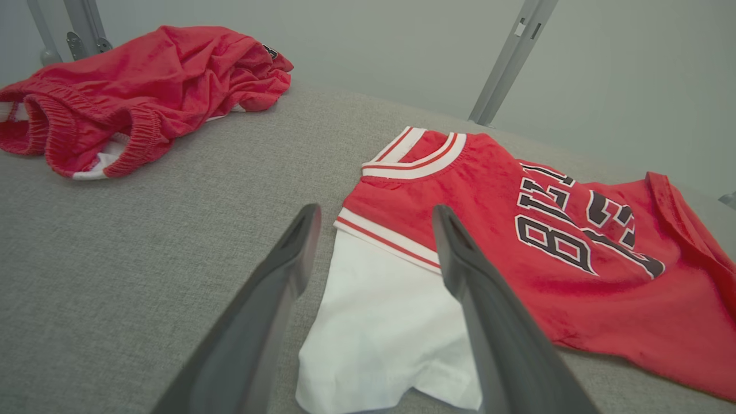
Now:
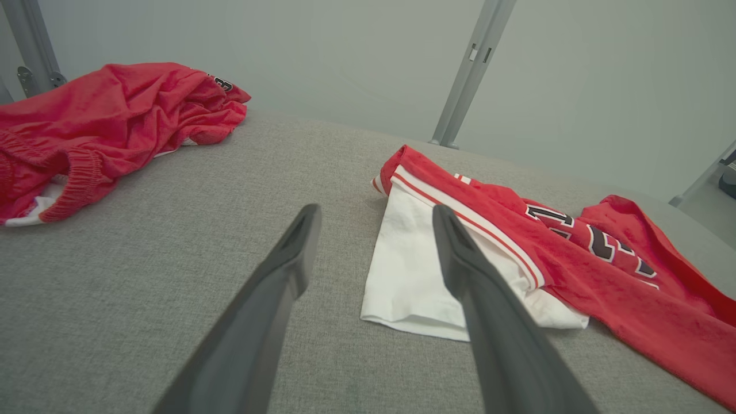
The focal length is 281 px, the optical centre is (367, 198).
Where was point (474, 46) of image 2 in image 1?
[522, 20]
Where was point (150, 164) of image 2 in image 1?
[202, 128]
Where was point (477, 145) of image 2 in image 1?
[516, 128]
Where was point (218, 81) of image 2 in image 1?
[265, 48]
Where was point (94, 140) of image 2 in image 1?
[152, 100]
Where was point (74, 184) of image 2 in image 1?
[136, 142]
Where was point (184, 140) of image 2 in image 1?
[234, 106]
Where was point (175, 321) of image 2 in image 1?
[234, 278]
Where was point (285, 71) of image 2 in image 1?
[323, 43]
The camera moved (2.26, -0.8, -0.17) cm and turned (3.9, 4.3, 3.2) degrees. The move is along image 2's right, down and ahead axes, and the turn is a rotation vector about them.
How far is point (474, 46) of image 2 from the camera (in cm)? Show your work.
In image 1: (522, 20)
Lens distortion: small
With the camera's turn undone = (522, 20) rotated by (-3.9, -4.3, -3.2) degrees = (481, 44)
Shift in x = 481 - 474 = 7 px, too small to triangulate
Depth ≈ 64.6 cm
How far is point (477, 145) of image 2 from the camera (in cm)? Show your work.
In image 1: (516, 128)
Lens distortion: small
With the camera's turn undone = (516, 128) rotated by (-3.9, -4.3, -3.2) degrees = (485, 143)
Shift in x = 485 - 477 = 8 px, too small to triangulate
Depth ≈ 82.2 cm
